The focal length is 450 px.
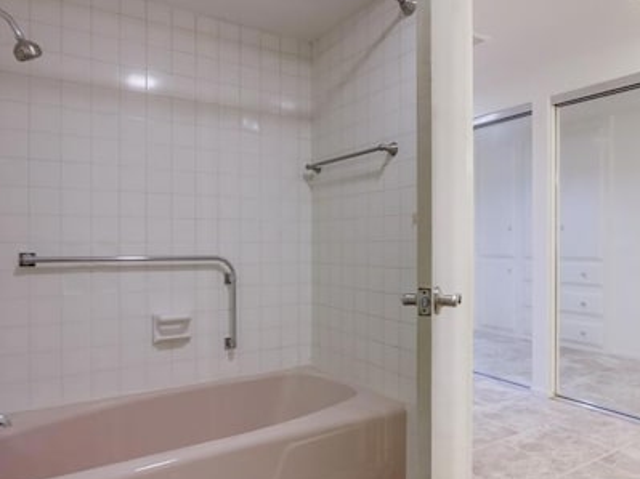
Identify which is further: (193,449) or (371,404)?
(371,404)

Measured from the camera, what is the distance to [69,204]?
6.81 ft

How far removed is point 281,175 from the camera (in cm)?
254

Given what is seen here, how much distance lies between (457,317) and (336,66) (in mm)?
1569

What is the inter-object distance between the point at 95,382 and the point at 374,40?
2.02 m

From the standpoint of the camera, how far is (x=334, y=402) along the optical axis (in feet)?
7.23

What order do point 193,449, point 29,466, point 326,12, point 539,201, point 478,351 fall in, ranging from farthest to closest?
point 478,351 > point 539,201 > point 326,12 > point 29,466 > point 193,449

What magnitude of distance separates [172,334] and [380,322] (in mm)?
1008

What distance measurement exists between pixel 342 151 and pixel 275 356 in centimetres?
117

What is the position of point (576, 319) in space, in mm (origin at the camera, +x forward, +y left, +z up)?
(3972, -2393, -745)

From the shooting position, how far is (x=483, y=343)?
168 inches

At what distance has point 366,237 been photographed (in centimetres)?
217

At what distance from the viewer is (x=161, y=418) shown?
2168 mm

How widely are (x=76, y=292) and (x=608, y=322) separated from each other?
3986 mm

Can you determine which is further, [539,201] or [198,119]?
[539,201]

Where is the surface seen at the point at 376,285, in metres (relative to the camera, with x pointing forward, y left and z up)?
(2.10, -0.27, -0.22)

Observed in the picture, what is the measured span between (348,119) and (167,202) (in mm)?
989

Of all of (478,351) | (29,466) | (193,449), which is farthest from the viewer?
(478,351)

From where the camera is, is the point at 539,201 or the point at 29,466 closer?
the point at 29,466

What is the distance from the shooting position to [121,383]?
2.16 meters

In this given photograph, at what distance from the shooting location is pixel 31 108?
6.59ft

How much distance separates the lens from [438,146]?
112 centimetres

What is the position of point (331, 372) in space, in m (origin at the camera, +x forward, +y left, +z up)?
(2.41, -0.07, -0.71)
